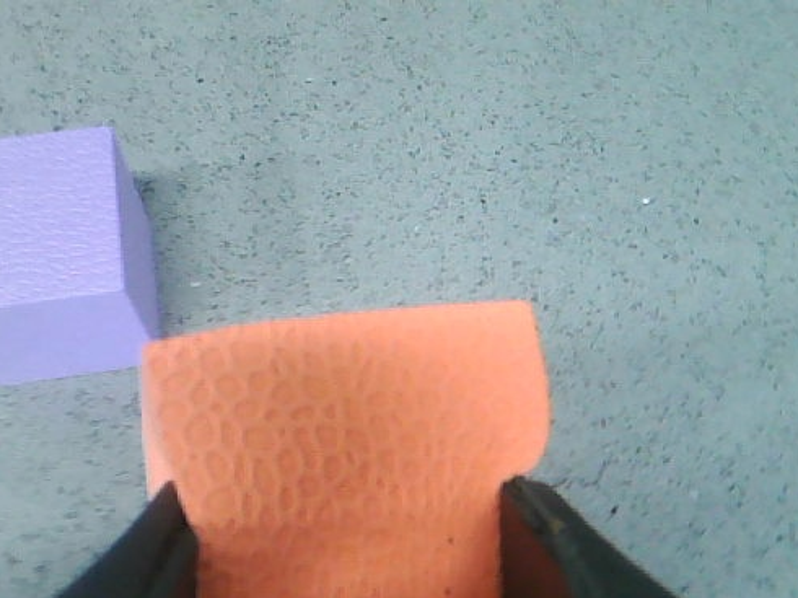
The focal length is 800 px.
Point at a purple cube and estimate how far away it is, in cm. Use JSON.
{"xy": [33, 228], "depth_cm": 24.2}
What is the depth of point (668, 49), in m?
0.349
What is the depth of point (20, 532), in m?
0.269
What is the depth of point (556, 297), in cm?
30.4
